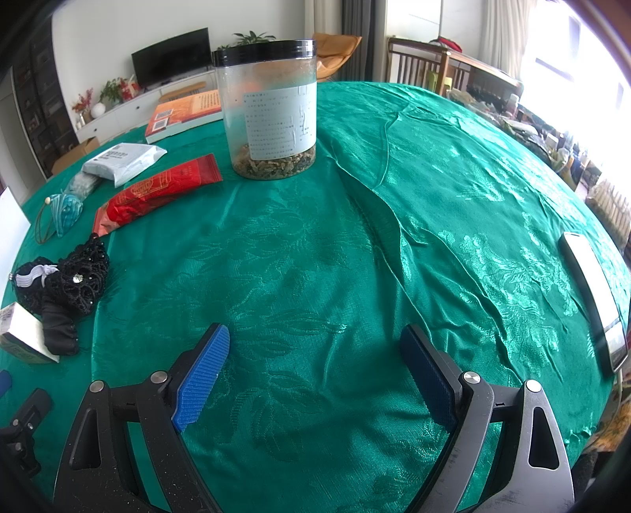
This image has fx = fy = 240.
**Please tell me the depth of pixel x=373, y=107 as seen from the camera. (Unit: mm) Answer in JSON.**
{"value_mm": 338}

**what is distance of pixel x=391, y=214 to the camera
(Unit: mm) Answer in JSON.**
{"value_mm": 157}

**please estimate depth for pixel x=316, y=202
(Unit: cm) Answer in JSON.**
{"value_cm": 17.9}

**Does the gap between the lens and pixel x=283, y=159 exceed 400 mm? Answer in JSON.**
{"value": false}

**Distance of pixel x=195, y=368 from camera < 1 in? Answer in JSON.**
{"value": false}

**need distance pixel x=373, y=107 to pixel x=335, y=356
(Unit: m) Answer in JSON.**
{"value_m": 0.388}

